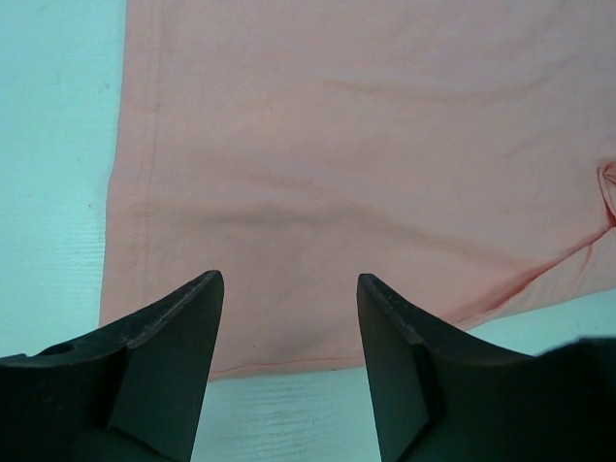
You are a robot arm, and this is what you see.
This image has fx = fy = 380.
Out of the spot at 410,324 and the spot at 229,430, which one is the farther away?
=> The more distant is the spot at 229,430.
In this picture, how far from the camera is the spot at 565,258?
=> The camera is 29.9 cm from the spot at 565,258.
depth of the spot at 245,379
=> Approximately 23.3 cm.
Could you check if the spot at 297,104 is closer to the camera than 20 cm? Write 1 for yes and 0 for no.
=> 0
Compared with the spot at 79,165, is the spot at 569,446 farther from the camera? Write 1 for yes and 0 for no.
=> 0
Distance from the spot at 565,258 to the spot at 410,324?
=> Around 27.3 cm.
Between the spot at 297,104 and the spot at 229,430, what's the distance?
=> That's roughly 22.2 cm.
